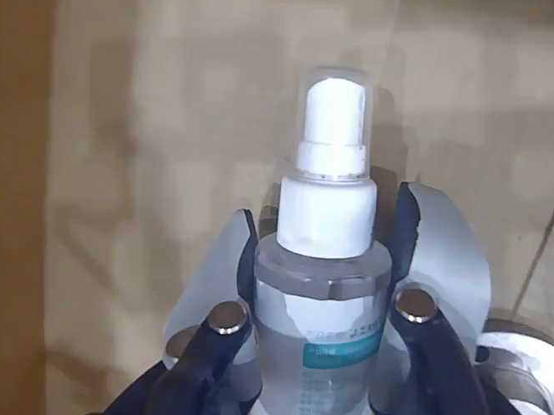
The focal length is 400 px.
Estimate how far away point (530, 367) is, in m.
0.13
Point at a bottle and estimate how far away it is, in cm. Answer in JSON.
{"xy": [323, 273], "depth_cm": 9.6}
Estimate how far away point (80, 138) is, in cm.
14.7
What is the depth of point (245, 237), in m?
0.11
